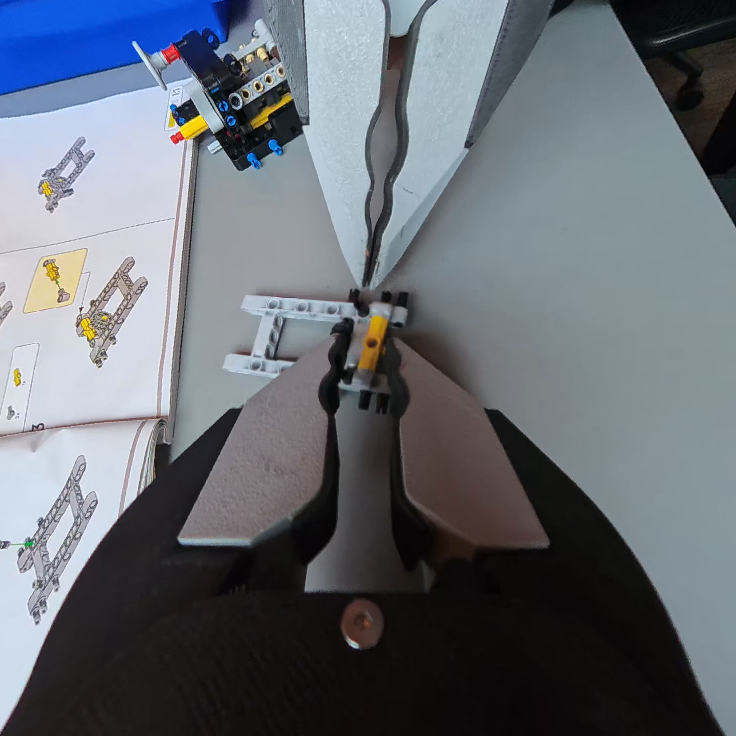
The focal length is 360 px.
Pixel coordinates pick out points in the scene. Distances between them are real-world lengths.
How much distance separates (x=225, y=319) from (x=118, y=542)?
14.7 centimetres

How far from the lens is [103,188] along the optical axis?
0.240 m

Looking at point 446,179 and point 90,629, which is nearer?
point 90,629

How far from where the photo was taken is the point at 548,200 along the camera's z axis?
0.192m

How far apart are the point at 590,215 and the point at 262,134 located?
0.199m

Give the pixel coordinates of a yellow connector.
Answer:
(374, 345)

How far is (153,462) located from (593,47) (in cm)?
34.3

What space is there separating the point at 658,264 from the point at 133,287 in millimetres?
274

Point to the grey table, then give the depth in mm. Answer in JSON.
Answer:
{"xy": [563, 317], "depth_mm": 168}

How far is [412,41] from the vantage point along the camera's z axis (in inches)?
4.46

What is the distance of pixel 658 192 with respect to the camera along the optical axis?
0.604 ft

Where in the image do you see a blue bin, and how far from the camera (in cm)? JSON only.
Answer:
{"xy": [78, 17], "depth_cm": 26.1}

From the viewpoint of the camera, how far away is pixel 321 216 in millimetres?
210

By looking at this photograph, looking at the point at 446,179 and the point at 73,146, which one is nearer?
the point at 446,179

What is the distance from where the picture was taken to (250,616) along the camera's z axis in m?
0.050

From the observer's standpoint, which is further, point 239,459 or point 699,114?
point 699,114

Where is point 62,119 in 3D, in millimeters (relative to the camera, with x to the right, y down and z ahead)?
(-231, -187, 273)

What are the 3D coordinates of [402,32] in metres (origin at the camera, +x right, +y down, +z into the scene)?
(0.013, -0.123, 0.134)

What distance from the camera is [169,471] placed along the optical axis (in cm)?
7.6

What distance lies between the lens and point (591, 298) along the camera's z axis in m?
0.170

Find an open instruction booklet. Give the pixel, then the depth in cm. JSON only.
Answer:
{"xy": [55, 294], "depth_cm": 21.2}
